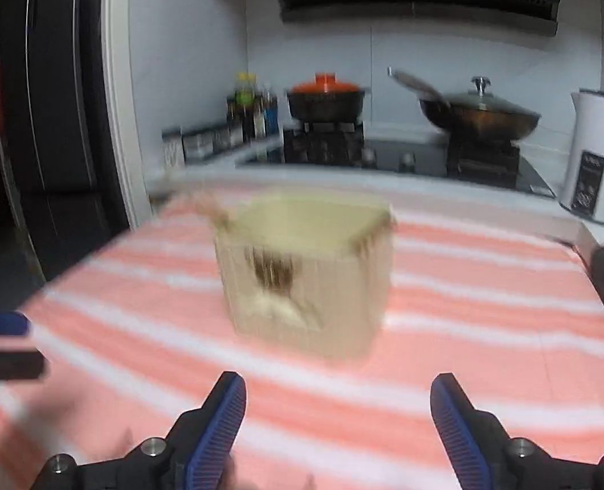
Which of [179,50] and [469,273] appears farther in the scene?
[179,50]

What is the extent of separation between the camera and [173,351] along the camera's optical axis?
1.174 ft

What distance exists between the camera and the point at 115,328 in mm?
399

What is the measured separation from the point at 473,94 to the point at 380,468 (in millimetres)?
849

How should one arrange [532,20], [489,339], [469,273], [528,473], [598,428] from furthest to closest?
[532,20] → [469,273] → [489,339] → [598,428] → [528,473]

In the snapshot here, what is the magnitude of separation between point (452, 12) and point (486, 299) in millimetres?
958

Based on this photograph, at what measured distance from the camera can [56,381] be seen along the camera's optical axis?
0.313 meters

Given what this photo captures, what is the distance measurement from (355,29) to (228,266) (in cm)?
105.3

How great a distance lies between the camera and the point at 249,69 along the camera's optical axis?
1238 mm

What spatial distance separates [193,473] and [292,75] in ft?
4.318

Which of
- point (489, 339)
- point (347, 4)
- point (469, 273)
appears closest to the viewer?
point (489, 339)

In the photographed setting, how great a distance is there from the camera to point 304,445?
0.814 ft

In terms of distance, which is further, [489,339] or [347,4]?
[347,4]

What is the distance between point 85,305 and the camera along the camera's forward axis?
0.447 m

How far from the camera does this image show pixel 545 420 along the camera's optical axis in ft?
0.731

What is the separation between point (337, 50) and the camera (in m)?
1.086

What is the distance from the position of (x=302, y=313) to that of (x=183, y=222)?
0.469 metres

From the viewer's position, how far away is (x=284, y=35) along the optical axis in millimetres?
1130

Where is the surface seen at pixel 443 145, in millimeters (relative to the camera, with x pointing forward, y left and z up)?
(1017, -439, 326)

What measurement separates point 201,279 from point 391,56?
3.174ft

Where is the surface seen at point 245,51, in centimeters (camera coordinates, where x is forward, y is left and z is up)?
(119.5, 23.0, 75.0)

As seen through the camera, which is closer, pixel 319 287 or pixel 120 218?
pixel 319 287

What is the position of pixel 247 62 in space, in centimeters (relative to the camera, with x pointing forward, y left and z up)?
(121.6, 22.4, 71.0)
